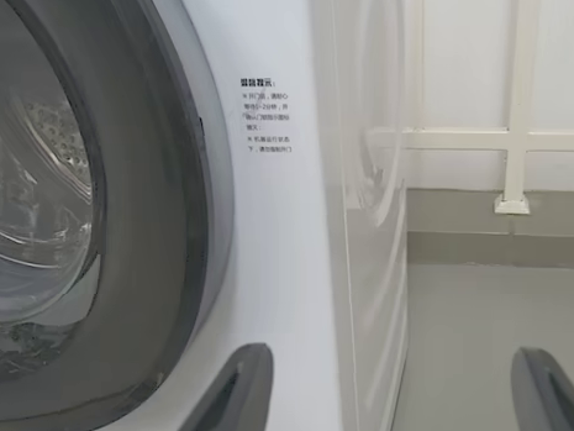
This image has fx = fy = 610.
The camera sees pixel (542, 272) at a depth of 109.9 centimeters.
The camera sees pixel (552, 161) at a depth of 122.0 centimeters.
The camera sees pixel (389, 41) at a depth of 60.6 centimeters.
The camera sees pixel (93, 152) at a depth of 40.5 centimeters.
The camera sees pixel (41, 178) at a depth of 51.7 centimeters.
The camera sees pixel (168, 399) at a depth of 50.7 centimeters.
